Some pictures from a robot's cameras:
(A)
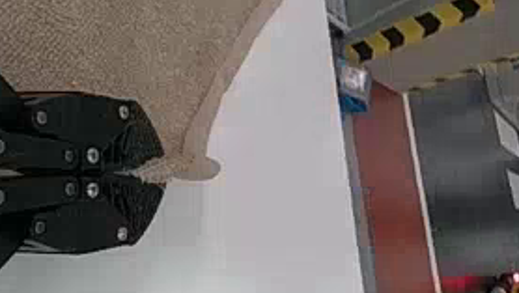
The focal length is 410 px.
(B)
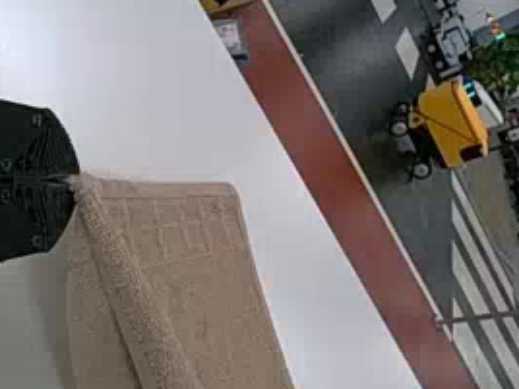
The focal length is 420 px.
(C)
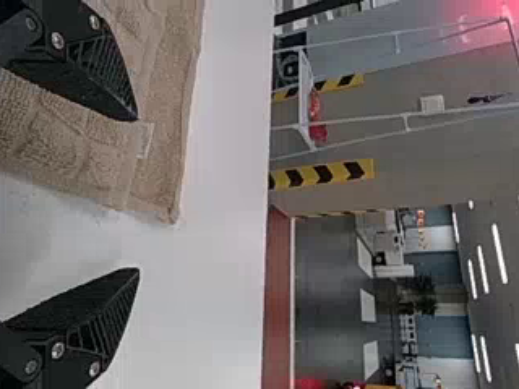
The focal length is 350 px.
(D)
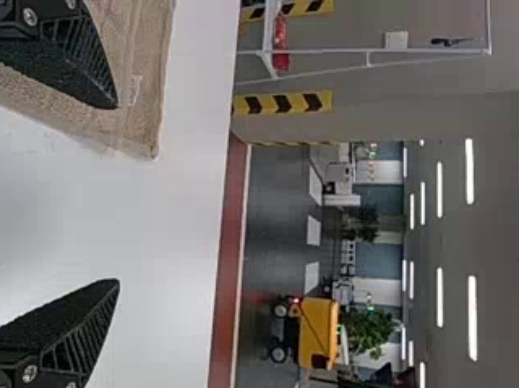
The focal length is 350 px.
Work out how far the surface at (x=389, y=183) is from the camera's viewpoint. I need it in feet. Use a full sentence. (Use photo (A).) The camera sees the surface at (x=389, y=183) at a depth of 8.3 feet.
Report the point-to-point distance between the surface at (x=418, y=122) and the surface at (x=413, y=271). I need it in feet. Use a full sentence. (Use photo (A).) The Euclidean distance from the surface at (x=418, y=122) to the surface at (x=413, y=271) measures 4.2 feet.
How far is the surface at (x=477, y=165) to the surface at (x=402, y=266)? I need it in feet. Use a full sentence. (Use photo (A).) A straight line from the surface at (x=477, y=165) to the surface at (x=402, y=266) would be 8.3 feet long.
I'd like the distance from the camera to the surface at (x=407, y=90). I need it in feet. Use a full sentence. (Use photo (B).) The distance between the lens and the surface at (x=407, y=90) is 19.5 feet.
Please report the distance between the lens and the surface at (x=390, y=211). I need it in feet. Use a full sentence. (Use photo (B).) The depth of the surface at (x=390, y=211) is 12.1 feet.
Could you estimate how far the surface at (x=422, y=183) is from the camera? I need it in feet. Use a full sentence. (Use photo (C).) The surface at (x=422, y=183) appears at a camera distance of 7.2 feet.
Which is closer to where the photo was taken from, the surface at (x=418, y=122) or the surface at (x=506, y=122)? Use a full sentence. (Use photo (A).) When the surface at (x=418, y=122) and the surface at (x=506, y=122) are compared by distance to the camera, the closer is the surface at (x=418, y=122).
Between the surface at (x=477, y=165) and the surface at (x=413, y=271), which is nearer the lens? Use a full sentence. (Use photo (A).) Between the surface at (x=413, y=271) and the surface at (x=477, y=165), the one that comes first in depth is the surface at (x=413, y=271).
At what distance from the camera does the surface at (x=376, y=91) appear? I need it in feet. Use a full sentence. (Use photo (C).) The camera sees the surface at (x=376, y=91) at a depth of 7.2 feet.
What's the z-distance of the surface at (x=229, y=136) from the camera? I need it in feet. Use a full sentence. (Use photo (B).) The depth at the surface at (x=229, y=136) is 1.6 feet.
